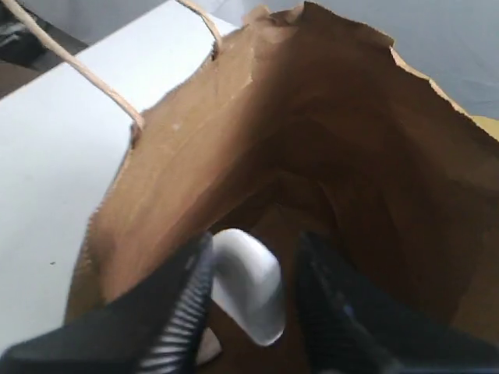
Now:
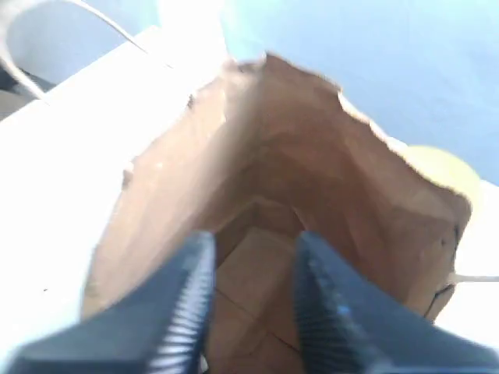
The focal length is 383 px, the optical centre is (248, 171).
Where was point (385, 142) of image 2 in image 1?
[449, 102]
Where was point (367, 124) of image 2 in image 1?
[426, 81]
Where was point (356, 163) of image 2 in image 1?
[405, 132]
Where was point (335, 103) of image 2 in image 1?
[385, 58]
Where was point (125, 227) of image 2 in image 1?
[134, 195]
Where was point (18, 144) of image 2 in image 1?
[31, 110]
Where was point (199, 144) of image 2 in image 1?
[221, 105]
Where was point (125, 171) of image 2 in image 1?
[132, 125]
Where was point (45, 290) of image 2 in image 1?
[53, 263]
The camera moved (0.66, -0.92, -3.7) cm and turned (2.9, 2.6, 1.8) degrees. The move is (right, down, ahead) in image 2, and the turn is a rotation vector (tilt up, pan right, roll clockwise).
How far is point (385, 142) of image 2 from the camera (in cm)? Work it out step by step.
In image 1: (449, 102)
Lens distortion: small
With the camera's turn undone = (449, 102) rotated by (-2.9, -2.6, -1.8) degrees = (424, 117)
Parallax in x = 424 − 385 = 39 px
Pixels from centre = 424 − 248 = 176 px
Depth = (focal length × move right − pixels from centre × move ahead) / parallax = (383 × 0.66 − 176 × (-3.7)) / 39 = (252.78 − (-651.2)) / 39 = 903.98 / 39 = 23.2 cm
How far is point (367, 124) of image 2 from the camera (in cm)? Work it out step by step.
In image 1: (426, 81)
Lens distortion: small
With the camera's turn undone = (426, 81) rotated by (-2.9, -2.6, -1.8) degrees = (401, 98)
Parallax in x = 401 − 367 = 34 px
Pixels from centre = 401 − 248 = 153 px
Depth = (focal length × move right − pixels from centre × move ahead) / parallax = (383 × 0.66 − 153 × (-3.7)) / 34 = (252.78 − (-566.1)) / 34 = 818.88 / 34 = 24.1 cm
